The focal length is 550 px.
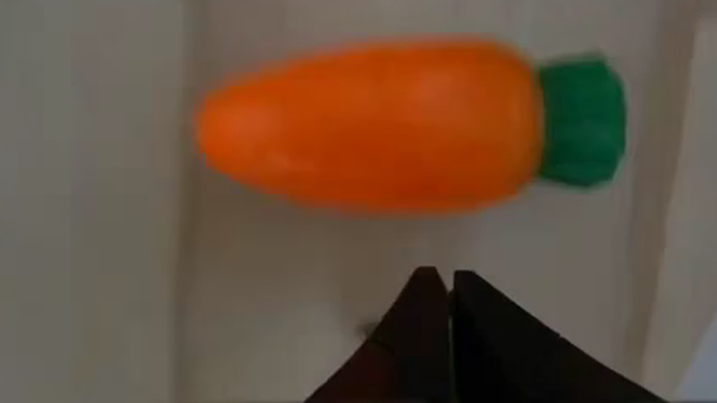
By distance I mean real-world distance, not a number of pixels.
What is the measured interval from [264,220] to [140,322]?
0.038 meters

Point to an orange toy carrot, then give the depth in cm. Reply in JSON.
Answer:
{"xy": [382, 125], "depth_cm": 10.4}

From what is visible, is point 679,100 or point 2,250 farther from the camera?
point 679,100

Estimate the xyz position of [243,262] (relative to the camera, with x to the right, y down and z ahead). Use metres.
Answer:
(-0.028, 0.015, 0.136)

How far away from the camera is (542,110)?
0.110 meters

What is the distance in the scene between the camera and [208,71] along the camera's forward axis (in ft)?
0.423

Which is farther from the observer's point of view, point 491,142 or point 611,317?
point 611,317

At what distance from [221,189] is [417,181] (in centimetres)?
5.1

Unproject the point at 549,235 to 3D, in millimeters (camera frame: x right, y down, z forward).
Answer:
(53, 9, 149)

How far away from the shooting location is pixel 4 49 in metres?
0.122

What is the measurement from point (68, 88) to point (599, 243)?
0.141 m

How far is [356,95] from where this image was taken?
104 mm

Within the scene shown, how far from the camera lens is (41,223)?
0.127 m

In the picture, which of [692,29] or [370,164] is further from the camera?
[692,29]

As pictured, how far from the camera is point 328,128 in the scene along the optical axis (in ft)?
0.343

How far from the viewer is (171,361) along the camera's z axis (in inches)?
5.32

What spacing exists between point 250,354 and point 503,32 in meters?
0.105

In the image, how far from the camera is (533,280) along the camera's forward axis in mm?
150
